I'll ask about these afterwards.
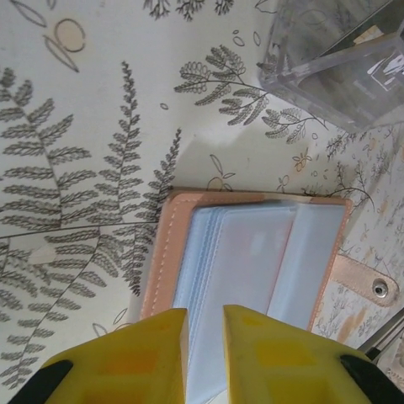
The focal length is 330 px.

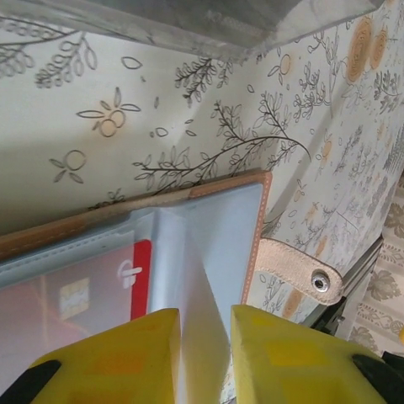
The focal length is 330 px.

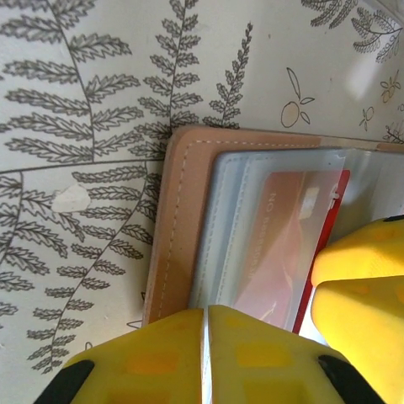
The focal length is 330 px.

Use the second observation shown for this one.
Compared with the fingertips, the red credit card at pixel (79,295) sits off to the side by 0.04 m left.
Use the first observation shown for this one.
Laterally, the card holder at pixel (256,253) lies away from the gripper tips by 0.02 m right.
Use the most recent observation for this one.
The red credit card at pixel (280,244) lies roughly 0.04 m from the fingertips.
